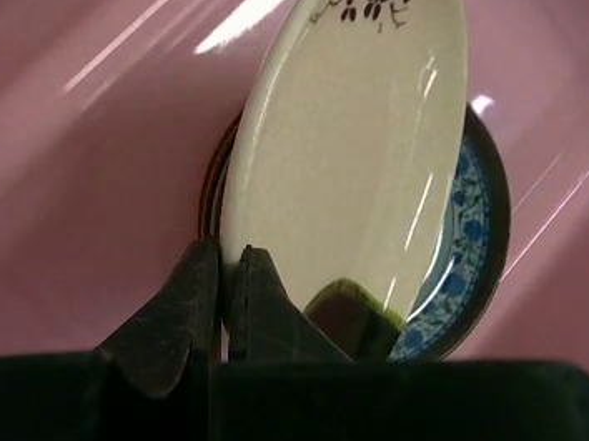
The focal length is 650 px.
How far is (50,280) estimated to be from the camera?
0.960ft

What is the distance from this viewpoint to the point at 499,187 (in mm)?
331

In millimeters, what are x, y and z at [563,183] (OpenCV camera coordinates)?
(160, -22, 391)

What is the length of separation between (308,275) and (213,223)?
0.13 metres

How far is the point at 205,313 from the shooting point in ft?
0.33

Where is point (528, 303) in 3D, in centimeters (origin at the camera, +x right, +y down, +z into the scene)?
(13.3, 4.7, 37.9)

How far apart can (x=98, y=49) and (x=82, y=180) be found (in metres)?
0.06

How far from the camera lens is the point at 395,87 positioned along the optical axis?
182 millimetres

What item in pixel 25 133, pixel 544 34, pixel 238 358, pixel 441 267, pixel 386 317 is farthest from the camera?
pixel 544 34

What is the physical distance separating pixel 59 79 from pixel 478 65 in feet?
0.73

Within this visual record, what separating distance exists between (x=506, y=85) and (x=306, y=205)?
0.793ft

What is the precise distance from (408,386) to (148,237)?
281mm

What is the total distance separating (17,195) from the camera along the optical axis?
283 mm

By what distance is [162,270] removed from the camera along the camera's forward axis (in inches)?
12.22

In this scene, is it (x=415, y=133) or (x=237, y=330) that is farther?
(x=415, y=133)

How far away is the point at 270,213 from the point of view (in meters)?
0.16

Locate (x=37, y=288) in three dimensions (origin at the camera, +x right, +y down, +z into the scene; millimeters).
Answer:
(-116, 31, 291)

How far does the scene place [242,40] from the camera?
0.31m

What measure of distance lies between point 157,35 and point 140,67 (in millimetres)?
17

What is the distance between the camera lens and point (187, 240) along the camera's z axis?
0.31 m

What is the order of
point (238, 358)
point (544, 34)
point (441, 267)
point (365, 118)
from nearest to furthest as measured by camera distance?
point (238, 358) < point (365, 118) < point (441, 267) < point (544, 34)

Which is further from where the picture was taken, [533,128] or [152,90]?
[533,128]

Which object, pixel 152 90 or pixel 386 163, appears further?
pixel 152 90
